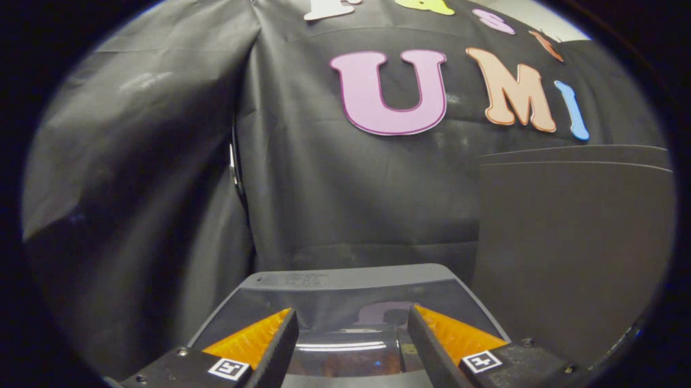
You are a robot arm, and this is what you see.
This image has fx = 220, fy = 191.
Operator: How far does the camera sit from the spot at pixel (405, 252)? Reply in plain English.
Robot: The spot at pixel (405, 252) has a depth from the camera of 421 millimeters.
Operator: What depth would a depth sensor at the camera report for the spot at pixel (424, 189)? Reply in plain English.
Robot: The scene depth at the spot at pixel (424, 189) is 419 millimeters.
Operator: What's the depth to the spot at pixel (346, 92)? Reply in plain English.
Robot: The spot at pixel (346, 92) is at a depth of 427 millimeters.
